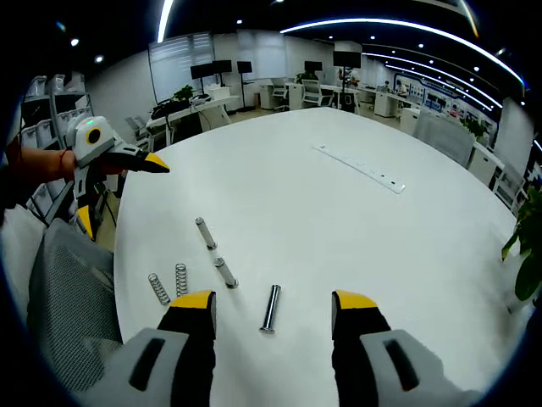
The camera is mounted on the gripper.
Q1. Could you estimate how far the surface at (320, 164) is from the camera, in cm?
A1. 42.6 cm

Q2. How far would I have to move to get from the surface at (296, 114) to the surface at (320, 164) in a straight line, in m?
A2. 0.564 m

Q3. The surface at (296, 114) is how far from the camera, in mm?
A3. 838 mm

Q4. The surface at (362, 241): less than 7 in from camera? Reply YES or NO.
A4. NO

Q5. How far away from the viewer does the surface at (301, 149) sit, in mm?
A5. 497 mm

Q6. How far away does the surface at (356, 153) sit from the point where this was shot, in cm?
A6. 47.0 cm

